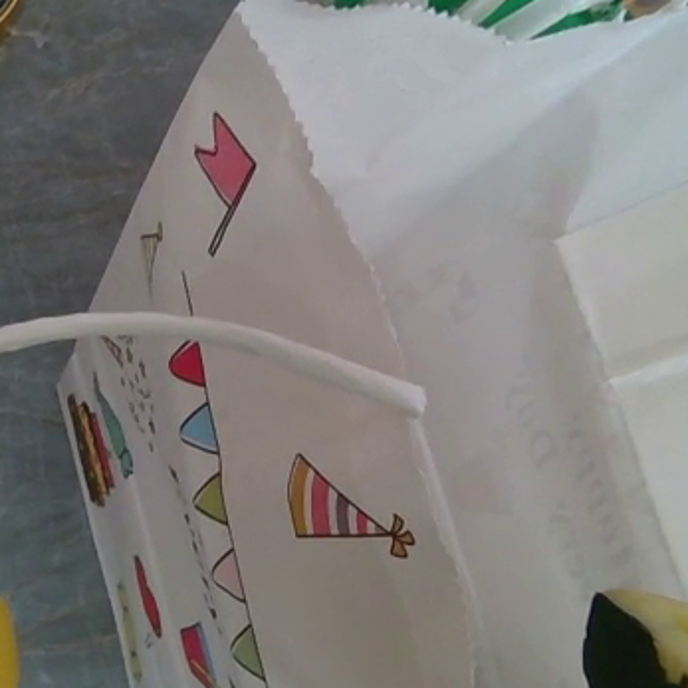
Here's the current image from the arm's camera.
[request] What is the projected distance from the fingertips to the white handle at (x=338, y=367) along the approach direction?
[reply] The white handle at (x=338, y=367): 3.5 cm.
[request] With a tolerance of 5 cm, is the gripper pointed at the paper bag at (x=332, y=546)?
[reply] yes
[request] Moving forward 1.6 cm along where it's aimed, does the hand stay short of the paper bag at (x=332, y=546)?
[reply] yes
